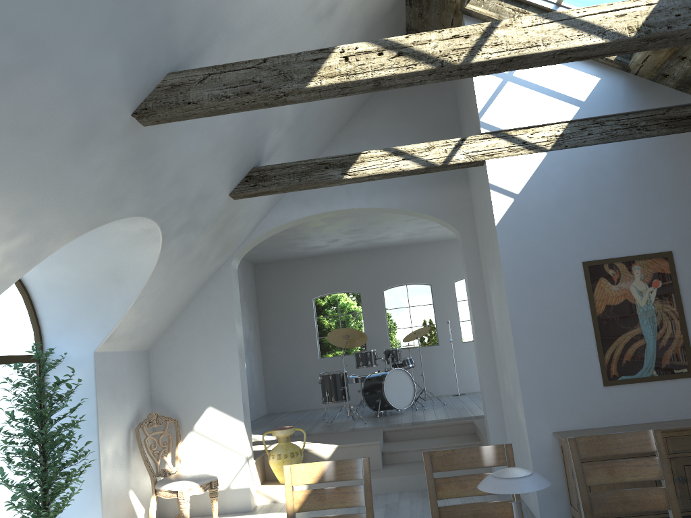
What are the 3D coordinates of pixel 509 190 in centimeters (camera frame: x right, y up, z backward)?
(143, 60, -525)

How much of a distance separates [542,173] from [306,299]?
284 inches

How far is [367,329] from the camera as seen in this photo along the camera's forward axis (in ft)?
38.1

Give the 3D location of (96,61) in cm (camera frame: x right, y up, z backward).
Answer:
(-127, 101, -305)

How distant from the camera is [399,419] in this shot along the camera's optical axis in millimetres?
8433

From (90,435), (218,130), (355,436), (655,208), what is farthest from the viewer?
(355,436)

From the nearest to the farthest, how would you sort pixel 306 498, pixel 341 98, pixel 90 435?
1. pixel 306 498
2. pixel 90 435
3. pixel 341 98

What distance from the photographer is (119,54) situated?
316 centimetres

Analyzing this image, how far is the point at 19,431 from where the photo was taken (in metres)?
5.15

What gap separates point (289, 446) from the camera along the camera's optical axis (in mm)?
6763

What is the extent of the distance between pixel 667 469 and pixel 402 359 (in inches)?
266

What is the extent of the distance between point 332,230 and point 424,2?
14.5 ft

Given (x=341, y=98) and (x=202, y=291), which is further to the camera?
(x=202, y=291)

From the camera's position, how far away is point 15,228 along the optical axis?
3.45 m

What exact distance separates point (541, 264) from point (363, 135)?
2.64 metres

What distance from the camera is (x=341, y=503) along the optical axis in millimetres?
3143

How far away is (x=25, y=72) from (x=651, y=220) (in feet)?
15.5

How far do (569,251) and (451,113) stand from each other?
2.34 metres

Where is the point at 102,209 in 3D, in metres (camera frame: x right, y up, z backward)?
(-1.63, 0.33, -4.03)

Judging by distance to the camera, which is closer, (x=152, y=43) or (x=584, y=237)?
(x=152, y=43)

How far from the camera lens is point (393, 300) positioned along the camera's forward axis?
1174cm

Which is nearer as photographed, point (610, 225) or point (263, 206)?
point (610, 225)

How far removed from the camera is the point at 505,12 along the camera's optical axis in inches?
211
